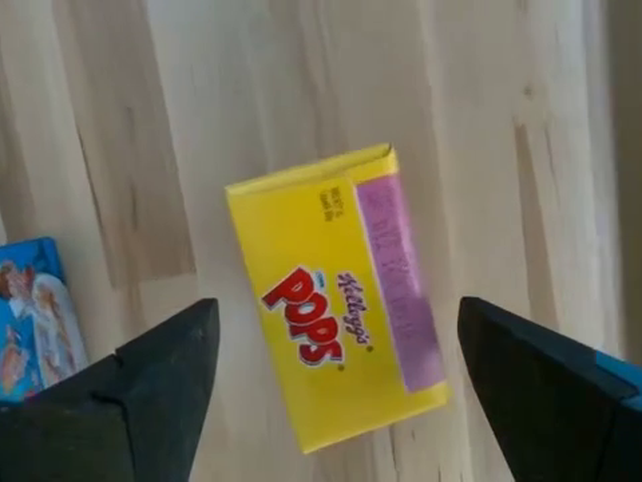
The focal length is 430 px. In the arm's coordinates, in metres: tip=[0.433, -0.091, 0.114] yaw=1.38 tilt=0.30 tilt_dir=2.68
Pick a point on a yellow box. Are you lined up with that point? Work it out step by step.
Yellow box: at (318, 213)
Spot straight below the gripper: (346, 315)
Offset right in the picture ~ -0.007 m
Offset up in the picture ~ 0.025 m
Picture right, in the arm's axes = (cos(yaw), sin(yaw)) = (cos(1.38), sin(1.38)) = (0.190, 0.982)
Picture up, in the arm's axes = (-sin(yaw), cos(yaw)) = (-0.982, 0.190)
Move = offset right * picture right + offset up * picture up = -0.007 * (0.190, 0.982) + 0.025 * (-0.982, 0.190) = (-0.026, -0.002) m
New position = tip + move = (0.433, -0.091) + (-0.026, -0.002) = (0.407, -0.093) m
Distance to move = sqrt((-0.026)**2 + (-0.002)**2) = 0.026 m
Lined up (within 0.02 m)? 0.026 >= 0.02, so no
